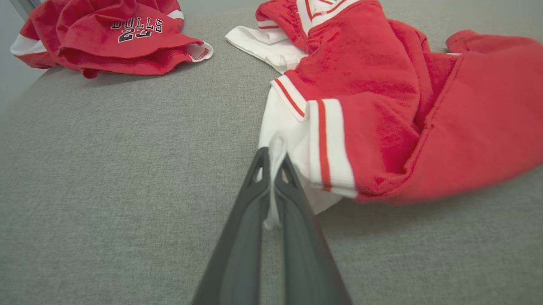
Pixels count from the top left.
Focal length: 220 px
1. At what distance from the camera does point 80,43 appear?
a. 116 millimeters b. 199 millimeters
b
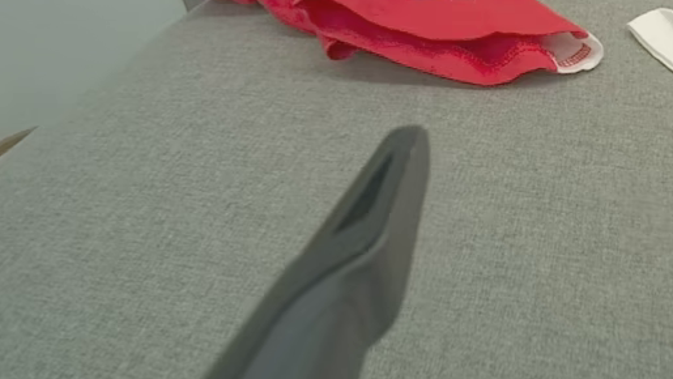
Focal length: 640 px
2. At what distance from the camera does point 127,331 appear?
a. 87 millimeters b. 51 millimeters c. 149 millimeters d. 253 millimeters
d
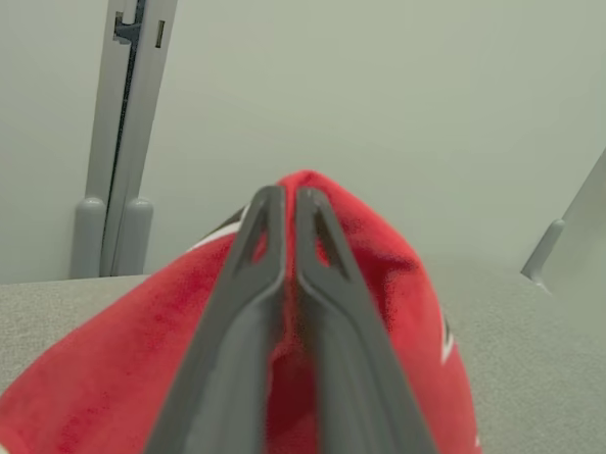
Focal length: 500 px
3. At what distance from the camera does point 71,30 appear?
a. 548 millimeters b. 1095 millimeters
a
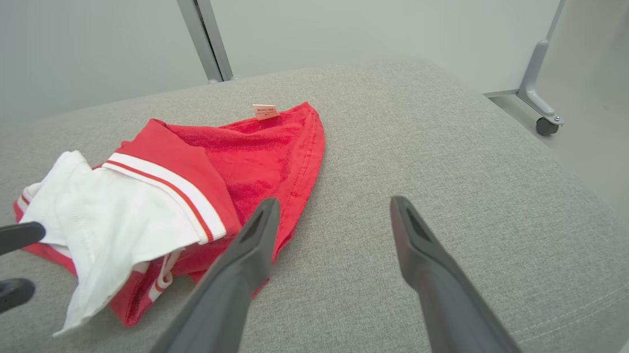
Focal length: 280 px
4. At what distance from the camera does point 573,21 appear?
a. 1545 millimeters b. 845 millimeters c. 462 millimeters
a
